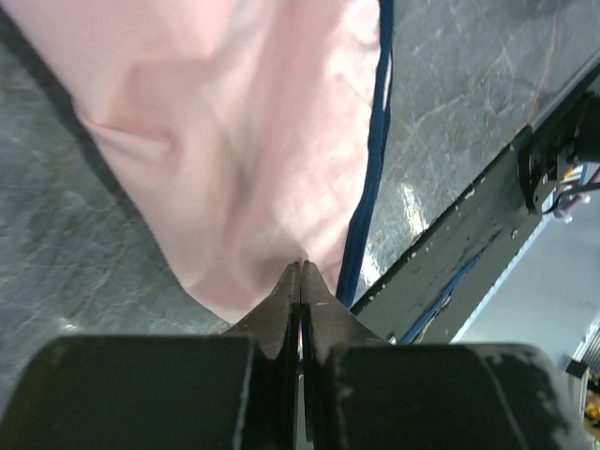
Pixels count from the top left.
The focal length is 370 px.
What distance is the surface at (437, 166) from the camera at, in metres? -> Maybe 0.242m.
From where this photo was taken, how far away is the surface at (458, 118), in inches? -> 9.6in.
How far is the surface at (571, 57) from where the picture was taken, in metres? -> Around 0.328m.
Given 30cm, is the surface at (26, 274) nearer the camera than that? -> yes
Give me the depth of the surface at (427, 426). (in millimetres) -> Somewhere near 29mm.
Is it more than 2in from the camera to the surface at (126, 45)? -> yes
